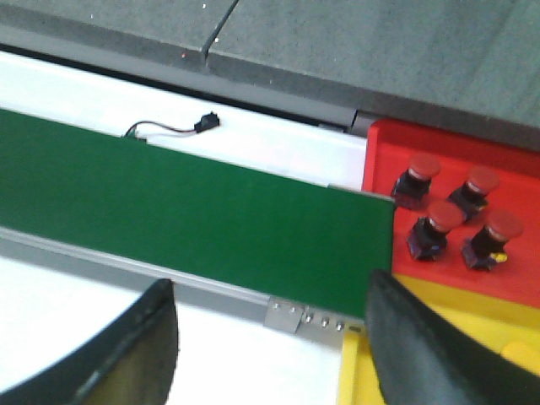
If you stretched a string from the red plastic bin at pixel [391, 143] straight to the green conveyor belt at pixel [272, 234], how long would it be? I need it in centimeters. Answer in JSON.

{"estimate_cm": 28.6}

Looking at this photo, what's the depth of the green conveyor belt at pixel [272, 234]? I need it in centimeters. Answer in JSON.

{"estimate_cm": 42.1}

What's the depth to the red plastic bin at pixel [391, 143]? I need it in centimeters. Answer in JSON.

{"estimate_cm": 61.3}

